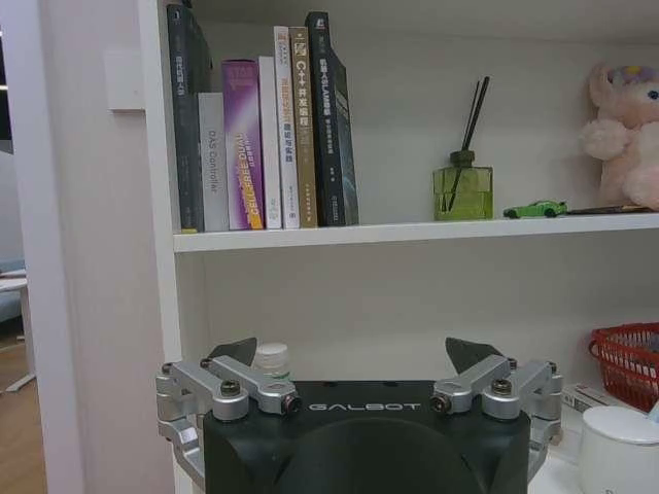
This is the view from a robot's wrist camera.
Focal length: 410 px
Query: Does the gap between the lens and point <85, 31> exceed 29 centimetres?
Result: Yes.
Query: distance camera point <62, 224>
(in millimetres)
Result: Approximately 617 millimetres.
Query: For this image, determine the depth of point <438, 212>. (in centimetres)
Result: Approximately 70.4 centimetres.
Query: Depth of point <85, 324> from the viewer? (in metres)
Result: Approximately 0.639 metres.
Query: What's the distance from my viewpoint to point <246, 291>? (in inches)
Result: Approximately 26.5 inches.
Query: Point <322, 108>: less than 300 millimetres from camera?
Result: No.
